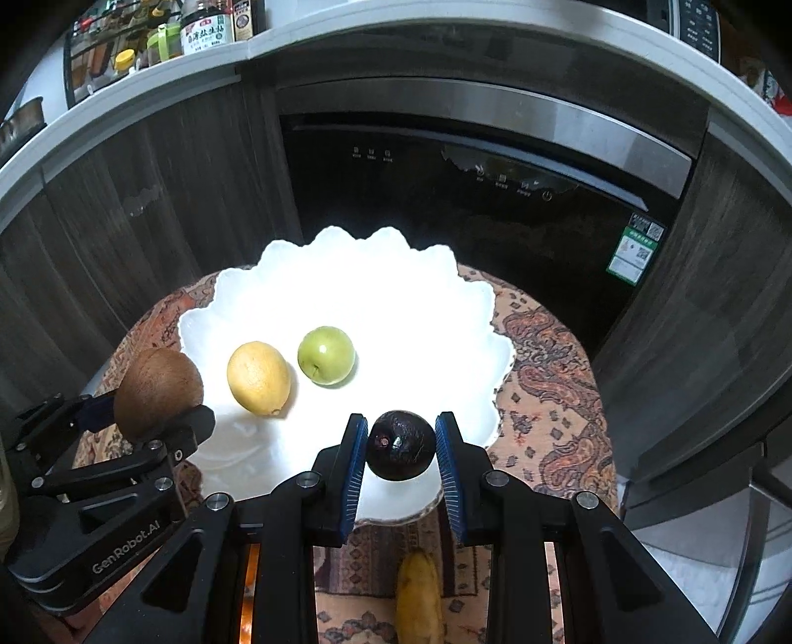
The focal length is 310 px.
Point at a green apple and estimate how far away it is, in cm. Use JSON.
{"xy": [326, 355], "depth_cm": 23.4}
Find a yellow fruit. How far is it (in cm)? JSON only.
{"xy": [420, 594], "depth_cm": 14.2}
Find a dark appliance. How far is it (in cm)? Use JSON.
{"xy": [470, 198], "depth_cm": 35.2}
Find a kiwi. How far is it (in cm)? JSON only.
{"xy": [159, 392], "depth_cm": 11.6}
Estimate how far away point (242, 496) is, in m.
0.166
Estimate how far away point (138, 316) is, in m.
0.380
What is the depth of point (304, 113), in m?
0.372
